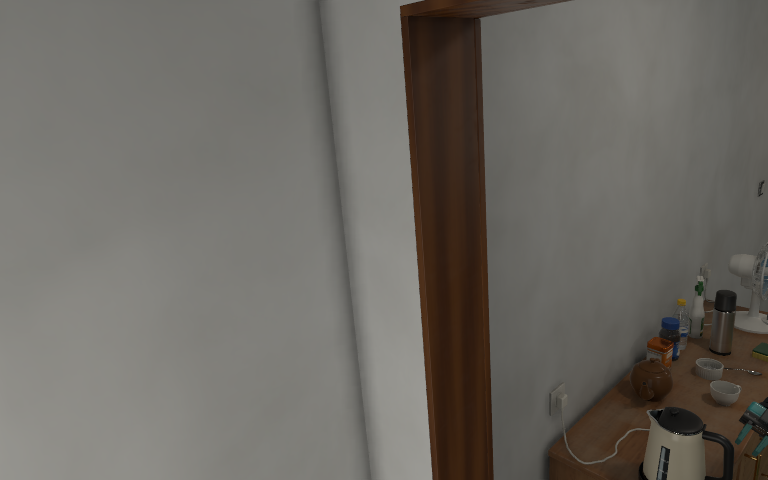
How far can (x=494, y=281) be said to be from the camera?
1340 mm

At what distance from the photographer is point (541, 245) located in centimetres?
147.2

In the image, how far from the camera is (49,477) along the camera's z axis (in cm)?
55.6

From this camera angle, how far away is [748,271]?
7.399ft

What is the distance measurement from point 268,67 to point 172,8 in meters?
0.128

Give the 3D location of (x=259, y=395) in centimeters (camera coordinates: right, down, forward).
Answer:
(-17.3, 21.7, 72.3)

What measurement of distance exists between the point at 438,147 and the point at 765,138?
3.205 metres

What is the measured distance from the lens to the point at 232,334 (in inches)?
26.74

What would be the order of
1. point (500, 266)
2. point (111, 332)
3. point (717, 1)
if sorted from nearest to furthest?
point (111, 332), point (500, 266), point (717, 1)

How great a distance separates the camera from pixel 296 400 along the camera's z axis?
0.768 meters

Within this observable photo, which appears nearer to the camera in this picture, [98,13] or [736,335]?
[98,13]

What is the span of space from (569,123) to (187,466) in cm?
128.2

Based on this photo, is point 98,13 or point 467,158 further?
point 467,158

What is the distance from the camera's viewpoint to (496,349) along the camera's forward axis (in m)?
1.397

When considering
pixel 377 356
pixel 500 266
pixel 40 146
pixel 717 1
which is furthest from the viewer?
pixel 717 1

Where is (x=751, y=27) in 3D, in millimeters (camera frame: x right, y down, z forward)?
(1763, -1019, 2489)

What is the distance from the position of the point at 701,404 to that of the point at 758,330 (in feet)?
2.254

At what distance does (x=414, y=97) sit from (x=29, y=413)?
21.08 inches

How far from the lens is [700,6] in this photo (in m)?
2.006

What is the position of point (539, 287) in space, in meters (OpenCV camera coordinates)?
(0.450, 0.137, 1.501)

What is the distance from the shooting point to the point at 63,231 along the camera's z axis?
0.529 m

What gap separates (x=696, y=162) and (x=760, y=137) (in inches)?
40.84

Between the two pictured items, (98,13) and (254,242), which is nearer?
(98,13)
